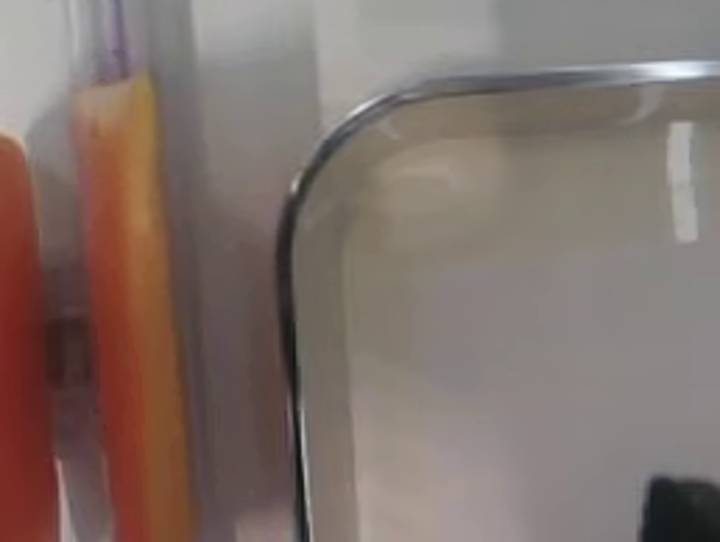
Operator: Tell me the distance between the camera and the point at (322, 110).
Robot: approximately 0.243 metres
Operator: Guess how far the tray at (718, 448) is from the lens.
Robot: approximately 0.253 metres
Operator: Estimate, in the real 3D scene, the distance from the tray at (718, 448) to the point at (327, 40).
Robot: approximately 0.102 metres
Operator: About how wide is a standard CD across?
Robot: A standard CD is about 12 centimeters across.
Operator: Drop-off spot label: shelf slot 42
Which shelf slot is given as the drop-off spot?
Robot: Shelf slot 42
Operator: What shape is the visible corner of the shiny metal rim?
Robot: Rounded, like a smooth curve
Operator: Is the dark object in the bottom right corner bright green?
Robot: No, the object in the bottom right corner is black.
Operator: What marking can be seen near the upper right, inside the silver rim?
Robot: There is a bright white streak that looks like a reflection of light.
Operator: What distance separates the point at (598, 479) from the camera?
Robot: approximately 0.254 metres
